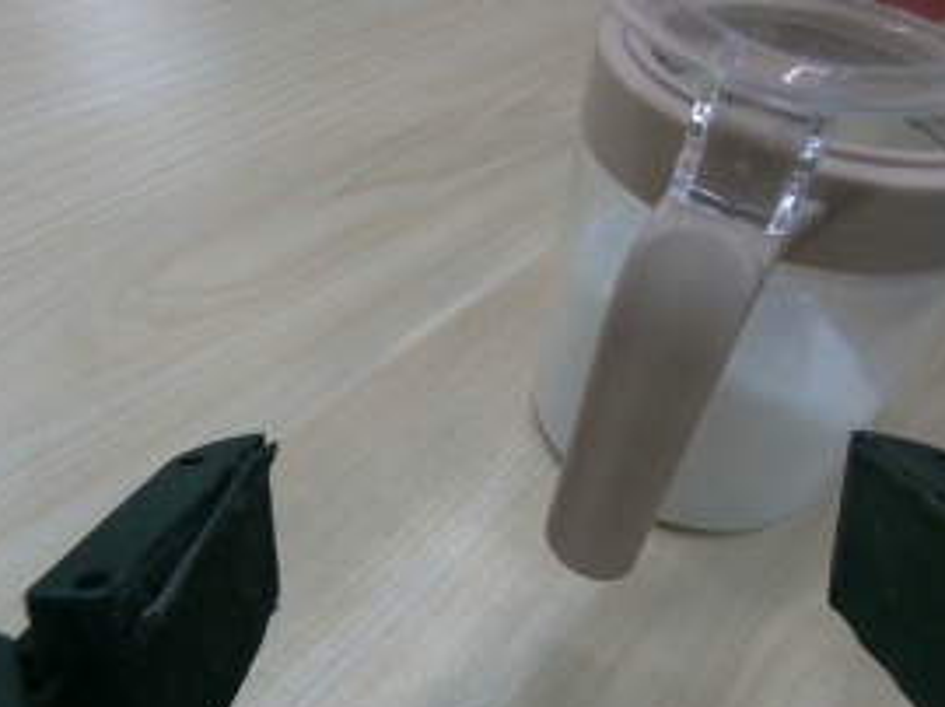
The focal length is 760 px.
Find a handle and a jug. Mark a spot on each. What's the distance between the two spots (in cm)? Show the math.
Handle: pixel (701, 257), depth ≈ 9.7 cm
Jug: pixel (824, 138), depth ≈ 9.6 cm
Difference across the image ≈ 2.1 cm
Depth difference = 9.7 − 9.6 = 0.1 cm
Straight-line distance = √(difference across the image² + depth difference²) = √(2.1² + 0.1²) = 2.1 cm
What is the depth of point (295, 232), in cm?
23.8
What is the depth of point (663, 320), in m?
0.10
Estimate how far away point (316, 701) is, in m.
0.14
